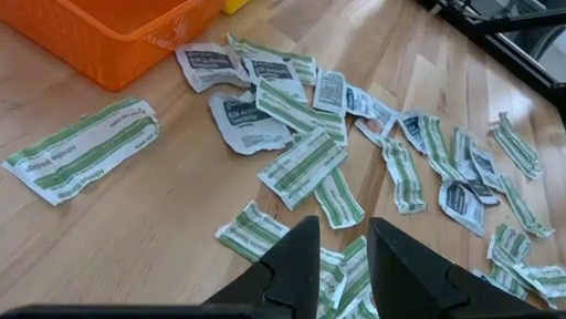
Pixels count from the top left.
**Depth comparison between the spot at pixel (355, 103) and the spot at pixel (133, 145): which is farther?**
spot at pixel (355, 103)

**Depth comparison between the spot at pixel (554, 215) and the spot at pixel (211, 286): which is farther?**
spot at pixel (554, 215)

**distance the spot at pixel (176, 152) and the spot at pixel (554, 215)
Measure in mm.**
444

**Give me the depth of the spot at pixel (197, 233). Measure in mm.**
212

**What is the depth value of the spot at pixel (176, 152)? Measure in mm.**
240

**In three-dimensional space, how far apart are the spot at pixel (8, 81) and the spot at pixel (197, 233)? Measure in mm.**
140

